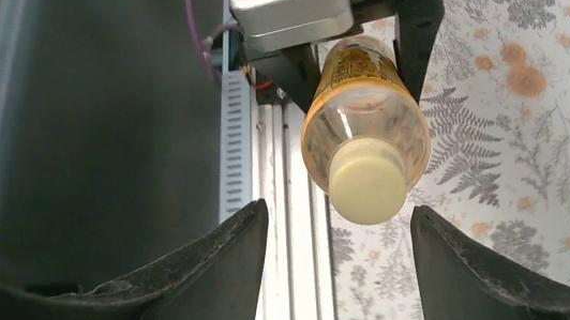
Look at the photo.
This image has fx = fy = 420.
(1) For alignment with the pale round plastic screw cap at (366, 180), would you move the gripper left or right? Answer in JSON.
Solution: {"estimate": "right"}
